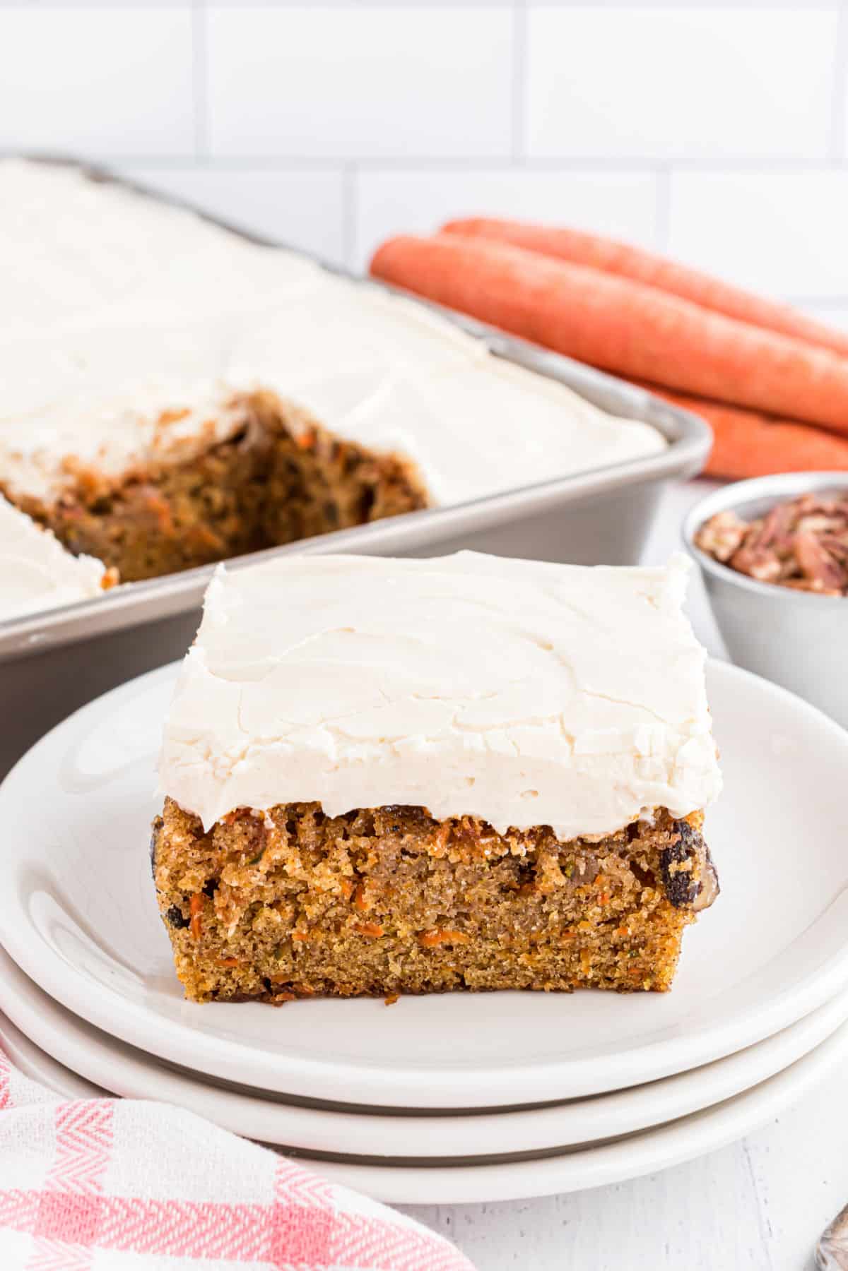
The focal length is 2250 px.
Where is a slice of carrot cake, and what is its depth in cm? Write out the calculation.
Position in the image: (435, 781)
Opposite edges: (164, 811), (714, 746)
Size in pixels = sqrt((714 - 164)^2 + (811 - 746)^2) = 554 px
True size ≈ 7.5 cm
Distance = focal length * true size / size in pixels = 2250 * 7.5 / 554 = 30.5 cm
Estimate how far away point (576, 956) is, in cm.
31.0
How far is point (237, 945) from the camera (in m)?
0.306
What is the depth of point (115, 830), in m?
0.335
